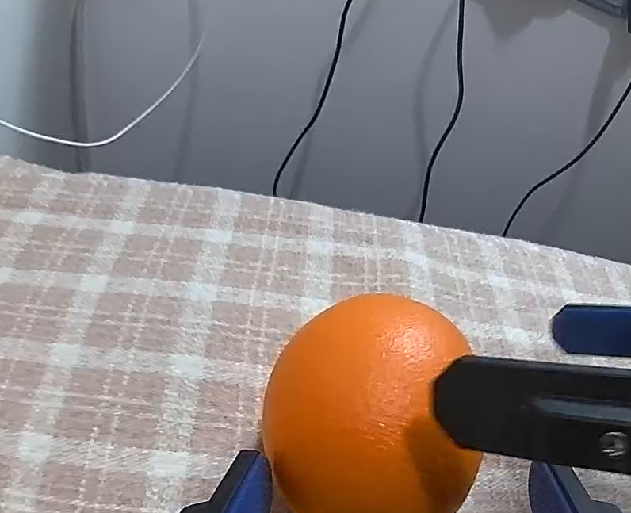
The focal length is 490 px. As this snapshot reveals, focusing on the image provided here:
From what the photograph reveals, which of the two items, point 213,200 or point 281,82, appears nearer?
point 213,200

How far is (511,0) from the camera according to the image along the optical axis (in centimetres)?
35.0

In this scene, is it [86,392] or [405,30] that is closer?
[86,392]

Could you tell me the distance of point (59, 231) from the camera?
0.21 metres

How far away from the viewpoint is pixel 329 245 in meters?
0.24

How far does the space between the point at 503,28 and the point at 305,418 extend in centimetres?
38.4

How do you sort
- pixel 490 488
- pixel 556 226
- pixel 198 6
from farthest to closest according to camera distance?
pixel 556 226
pixel 198 6
pixel 490 488

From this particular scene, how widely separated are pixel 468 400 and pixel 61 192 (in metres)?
0.23

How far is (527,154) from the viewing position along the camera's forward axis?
17.59 inches

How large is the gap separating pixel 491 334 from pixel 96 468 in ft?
0.58

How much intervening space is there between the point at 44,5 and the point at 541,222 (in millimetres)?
526

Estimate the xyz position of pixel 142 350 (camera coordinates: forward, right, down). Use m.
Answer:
(0.173, -0.066, 0.033)

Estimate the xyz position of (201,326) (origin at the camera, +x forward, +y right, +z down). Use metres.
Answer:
(0.187, -0.045, 0.026)

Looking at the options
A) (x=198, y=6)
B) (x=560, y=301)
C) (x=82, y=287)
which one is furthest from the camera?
(x=198, y=6)

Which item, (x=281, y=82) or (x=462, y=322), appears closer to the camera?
(x=462, y=322)

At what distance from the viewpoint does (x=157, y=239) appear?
0.728ft

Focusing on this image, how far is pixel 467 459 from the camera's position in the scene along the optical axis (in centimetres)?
11.1

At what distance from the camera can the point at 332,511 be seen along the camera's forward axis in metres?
0.11

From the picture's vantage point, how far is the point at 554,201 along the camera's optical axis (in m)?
0.48

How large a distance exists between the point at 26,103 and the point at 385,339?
13.49 inches

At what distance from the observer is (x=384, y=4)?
1.187 feet

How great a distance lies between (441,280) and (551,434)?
16.7 centimetres

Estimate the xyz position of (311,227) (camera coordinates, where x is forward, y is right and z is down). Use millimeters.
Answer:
(248, -2, -15)
